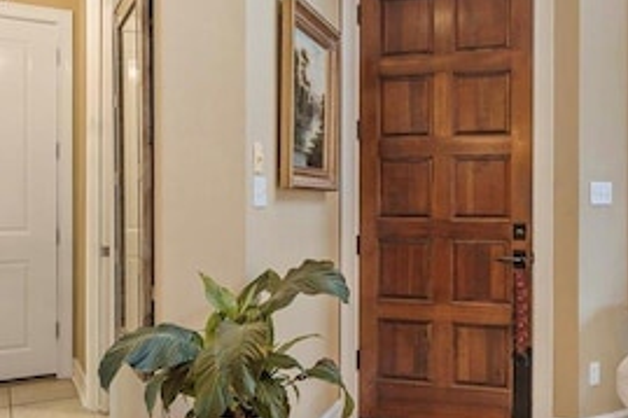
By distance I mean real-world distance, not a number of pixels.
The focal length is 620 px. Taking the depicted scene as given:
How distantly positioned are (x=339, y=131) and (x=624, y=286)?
1.67m

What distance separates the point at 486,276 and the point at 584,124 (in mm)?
890

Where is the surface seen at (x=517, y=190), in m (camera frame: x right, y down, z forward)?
(1.03, -0.09, 3.11)

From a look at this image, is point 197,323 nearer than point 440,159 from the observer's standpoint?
Yes

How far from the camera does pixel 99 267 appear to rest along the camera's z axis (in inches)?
136

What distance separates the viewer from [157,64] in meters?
2.21

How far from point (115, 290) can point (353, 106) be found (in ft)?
4.98

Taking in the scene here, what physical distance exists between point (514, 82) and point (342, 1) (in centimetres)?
101

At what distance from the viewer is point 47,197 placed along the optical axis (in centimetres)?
410

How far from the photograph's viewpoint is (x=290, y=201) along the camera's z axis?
2.67 meters

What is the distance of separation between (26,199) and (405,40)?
257 centimetres

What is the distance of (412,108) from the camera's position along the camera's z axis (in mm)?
3285

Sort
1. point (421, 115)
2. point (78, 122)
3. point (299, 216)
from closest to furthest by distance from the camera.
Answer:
1. point (299, 216)
2. point (421, 115)
3. point (78, 122)

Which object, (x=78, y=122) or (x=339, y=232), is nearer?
(x=339, y=232)

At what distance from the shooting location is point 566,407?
3.03 m

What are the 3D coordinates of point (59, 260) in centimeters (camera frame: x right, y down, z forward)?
(-165, 34, 413)

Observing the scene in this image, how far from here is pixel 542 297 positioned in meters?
3.06

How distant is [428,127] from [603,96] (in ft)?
2.87

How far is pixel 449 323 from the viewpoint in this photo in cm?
322

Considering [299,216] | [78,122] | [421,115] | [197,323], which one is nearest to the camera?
[197,323]

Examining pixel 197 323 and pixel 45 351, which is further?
pixel 45 351

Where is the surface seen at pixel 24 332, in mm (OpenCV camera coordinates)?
(-1856, 796, 4074)

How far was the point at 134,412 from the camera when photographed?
251 centimetres
